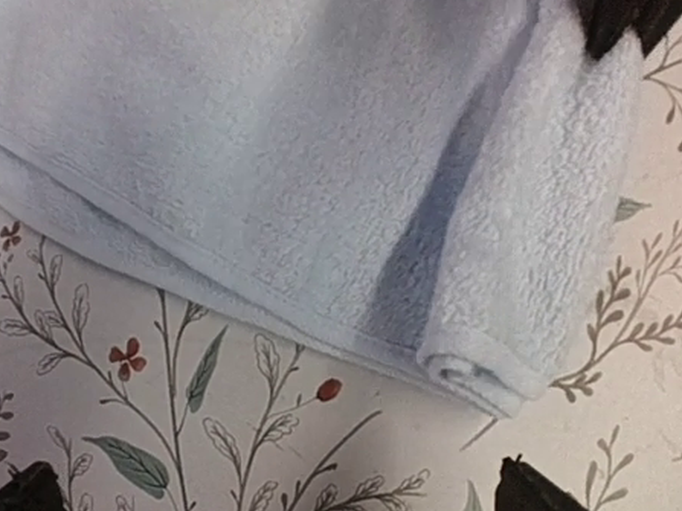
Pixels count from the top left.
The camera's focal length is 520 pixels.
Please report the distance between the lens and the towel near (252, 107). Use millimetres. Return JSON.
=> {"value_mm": 167}
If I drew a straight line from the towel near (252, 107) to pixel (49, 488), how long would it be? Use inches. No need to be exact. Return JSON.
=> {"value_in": 5}
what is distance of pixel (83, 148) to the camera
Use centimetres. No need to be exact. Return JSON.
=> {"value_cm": 17}
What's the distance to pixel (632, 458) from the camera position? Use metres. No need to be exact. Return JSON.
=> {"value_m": 0.14}
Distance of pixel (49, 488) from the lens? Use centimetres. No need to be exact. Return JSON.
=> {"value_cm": 8}
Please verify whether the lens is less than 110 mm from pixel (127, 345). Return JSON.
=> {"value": false}
